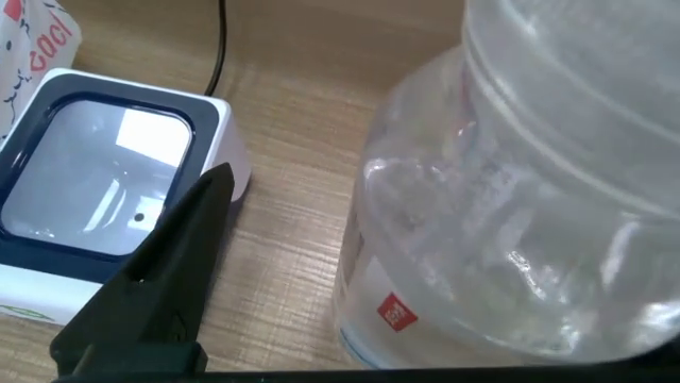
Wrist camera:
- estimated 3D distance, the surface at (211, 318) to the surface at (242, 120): 0.13 metres
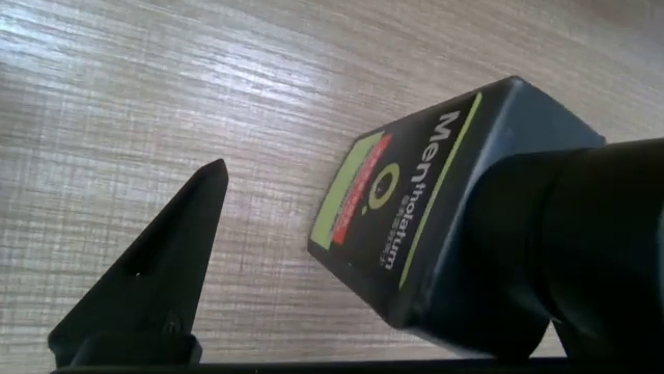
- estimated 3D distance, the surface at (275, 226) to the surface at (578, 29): 0.23 metres
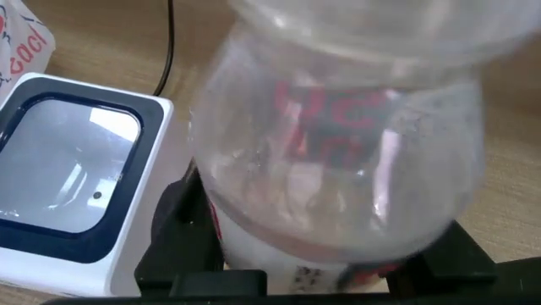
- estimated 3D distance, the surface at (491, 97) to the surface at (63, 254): 0.39 metres
